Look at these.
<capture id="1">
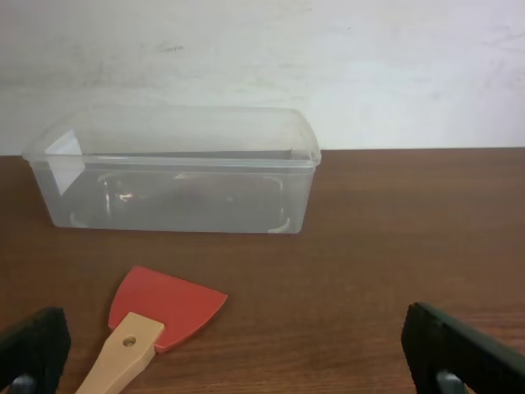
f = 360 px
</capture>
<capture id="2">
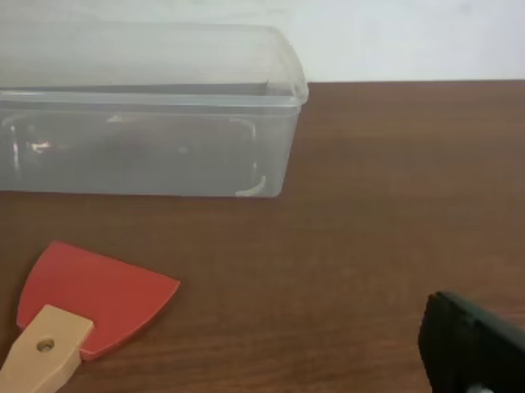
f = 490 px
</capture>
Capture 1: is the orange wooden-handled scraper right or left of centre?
Left
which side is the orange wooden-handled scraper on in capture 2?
Left
